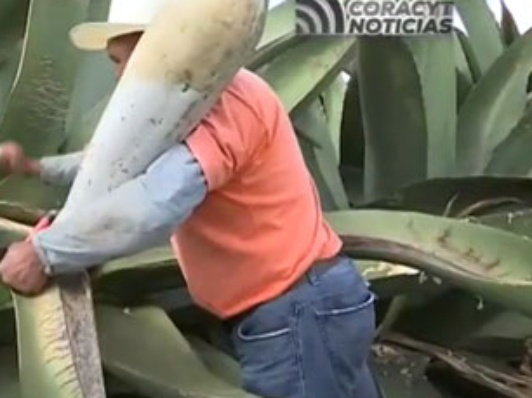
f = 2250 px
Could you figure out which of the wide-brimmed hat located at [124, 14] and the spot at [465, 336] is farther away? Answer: the spot at [465, 336]
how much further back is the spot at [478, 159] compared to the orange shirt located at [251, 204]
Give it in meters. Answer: 1.52 m
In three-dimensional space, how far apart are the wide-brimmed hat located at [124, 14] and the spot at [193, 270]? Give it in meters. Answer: 0.58 m
